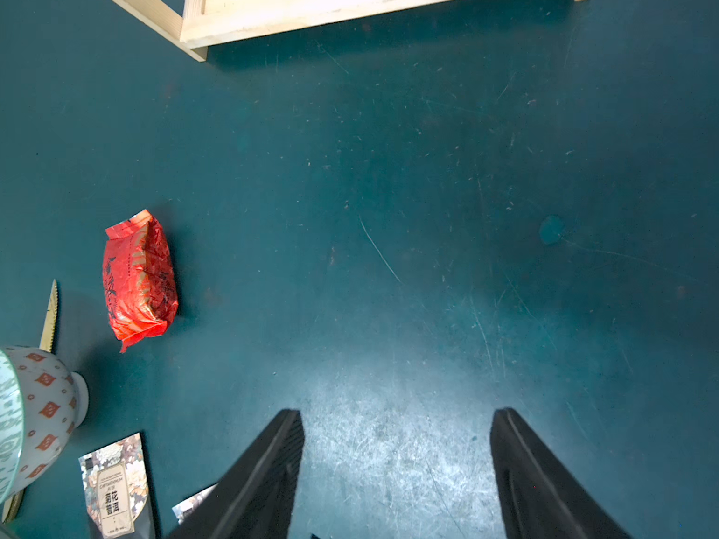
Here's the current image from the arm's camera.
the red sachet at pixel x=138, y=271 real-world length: 3.6 in
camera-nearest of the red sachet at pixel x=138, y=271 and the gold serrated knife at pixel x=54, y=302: The red sachet
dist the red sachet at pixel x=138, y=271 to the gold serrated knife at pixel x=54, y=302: 6.4 in
